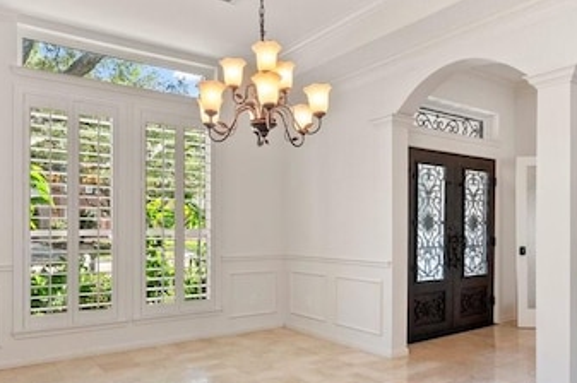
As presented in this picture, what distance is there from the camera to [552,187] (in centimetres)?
352

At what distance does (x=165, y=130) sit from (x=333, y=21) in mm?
2114

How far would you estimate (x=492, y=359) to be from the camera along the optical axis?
4570 mm

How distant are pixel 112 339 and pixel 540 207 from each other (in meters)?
4.19

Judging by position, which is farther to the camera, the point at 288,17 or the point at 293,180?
the point at 293,180

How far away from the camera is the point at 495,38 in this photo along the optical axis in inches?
153

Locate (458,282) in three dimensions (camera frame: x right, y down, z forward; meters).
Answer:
(2.13, 1.17, 5.87)

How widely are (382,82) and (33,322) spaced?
13.7 ft

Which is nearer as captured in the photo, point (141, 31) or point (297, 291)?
point (141, 31)

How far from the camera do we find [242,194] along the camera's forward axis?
5829mm

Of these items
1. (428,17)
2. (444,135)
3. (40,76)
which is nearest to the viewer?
(428,17)

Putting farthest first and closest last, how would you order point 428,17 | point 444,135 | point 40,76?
point 444,135 → point 40,76 → point 428,17

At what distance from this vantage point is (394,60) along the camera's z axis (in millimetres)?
4751

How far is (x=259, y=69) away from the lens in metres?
3.07

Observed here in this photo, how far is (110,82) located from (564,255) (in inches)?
175

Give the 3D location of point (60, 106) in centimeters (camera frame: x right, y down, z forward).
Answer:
(-222, -81, 470)

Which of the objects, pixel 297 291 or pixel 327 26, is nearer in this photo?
pixel 327 26

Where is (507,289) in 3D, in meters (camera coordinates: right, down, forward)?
(3.04, 1.38, 6.45)

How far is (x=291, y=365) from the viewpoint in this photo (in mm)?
4414

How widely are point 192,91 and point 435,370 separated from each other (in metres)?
4.02

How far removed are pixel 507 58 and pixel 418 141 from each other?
1815mm

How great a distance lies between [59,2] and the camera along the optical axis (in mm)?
4352

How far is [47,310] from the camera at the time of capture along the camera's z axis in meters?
4.49
